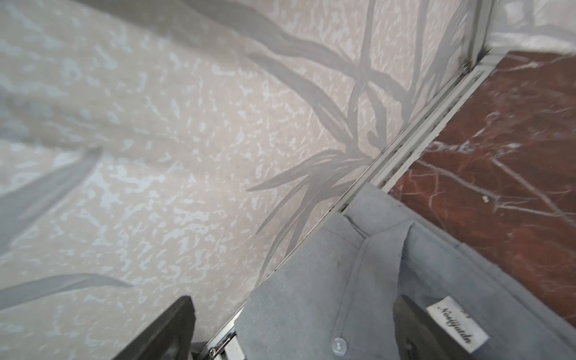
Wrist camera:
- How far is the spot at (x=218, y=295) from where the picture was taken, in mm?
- Roughly 337 mm from the viewpoint.
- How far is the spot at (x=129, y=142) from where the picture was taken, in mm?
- Roughly 197 mm from the viewpoint.
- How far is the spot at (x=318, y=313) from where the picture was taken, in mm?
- Roughly 209 mm from the viewpoint.
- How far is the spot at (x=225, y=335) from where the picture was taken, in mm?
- Roughly 341 mm from the viewpoint.
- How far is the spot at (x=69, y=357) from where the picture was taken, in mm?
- Roughly 245 mm from the viewpoint.
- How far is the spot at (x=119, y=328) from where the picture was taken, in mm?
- Roughly 265 mm from the viewpoint.
